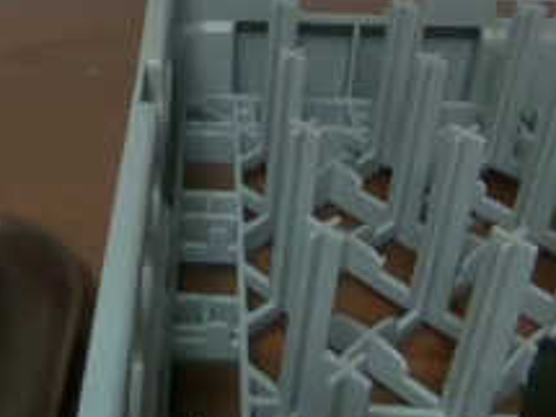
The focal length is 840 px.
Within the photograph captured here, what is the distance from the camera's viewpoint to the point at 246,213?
0.387 meters

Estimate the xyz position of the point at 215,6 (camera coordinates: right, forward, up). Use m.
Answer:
(-0.028, 0.379, 0.092)

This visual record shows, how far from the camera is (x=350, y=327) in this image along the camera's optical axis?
1.089ft

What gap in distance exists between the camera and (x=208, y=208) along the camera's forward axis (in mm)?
380

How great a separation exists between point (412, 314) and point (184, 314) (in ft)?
0.277

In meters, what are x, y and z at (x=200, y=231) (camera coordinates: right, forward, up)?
(-0.034, 0.367, -0.010)

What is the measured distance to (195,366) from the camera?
31.2 centimetres

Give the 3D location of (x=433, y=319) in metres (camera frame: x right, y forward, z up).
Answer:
(0.055, 0.339, -0.040)

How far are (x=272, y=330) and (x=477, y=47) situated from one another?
0.533ft

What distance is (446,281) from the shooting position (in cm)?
33.1

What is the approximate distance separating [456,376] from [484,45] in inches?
6.56

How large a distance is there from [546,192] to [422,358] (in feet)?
0.283

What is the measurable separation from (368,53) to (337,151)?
49 mm

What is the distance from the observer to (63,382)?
11.84 inches

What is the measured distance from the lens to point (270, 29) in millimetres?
377

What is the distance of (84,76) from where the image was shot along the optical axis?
1.595 feet

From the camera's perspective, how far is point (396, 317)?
0.348 metres
